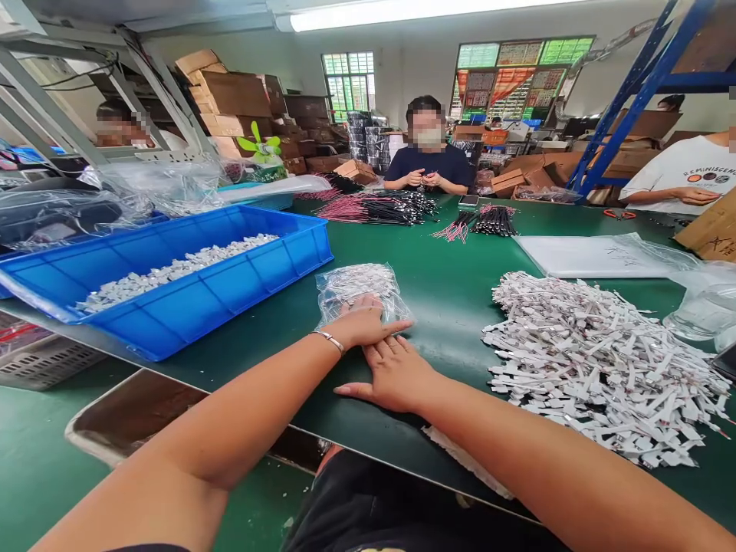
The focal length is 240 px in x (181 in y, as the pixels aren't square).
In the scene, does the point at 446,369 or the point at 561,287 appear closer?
the point at 561,287

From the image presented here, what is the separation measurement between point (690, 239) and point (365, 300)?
37.64 inches

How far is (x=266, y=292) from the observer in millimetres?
505

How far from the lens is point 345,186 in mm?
1192

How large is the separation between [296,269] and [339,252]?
186 millimetres

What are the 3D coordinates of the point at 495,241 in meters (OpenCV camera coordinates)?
(0.390, -0.139, 0.677)

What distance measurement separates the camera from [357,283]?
0.49m

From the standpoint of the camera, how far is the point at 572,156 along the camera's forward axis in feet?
10.79

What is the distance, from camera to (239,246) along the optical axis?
61.6 cm

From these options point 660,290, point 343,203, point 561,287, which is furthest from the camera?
point 343,203

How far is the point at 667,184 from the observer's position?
79.5cm

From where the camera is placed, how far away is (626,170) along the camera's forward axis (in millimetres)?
1421

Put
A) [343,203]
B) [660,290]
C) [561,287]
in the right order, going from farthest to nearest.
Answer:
[343,203] → [660,290] → [561,287]

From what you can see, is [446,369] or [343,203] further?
[343,203]

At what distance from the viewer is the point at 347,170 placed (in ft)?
8.56

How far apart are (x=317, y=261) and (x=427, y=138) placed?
35.72 inches

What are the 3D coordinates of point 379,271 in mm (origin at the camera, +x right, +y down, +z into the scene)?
(28, -12, 531)

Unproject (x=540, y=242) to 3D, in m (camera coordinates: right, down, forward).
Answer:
(0.495, -0.126, 0.618)

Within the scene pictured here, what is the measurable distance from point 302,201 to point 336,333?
0.99 metres

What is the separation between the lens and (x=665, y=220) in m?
0.75

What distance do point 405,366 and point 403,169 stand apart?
4.036 ft

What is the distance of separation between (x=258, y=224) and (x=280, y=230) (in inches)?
2.93

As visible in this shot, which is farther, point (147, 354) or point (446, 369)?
point (446, 369)
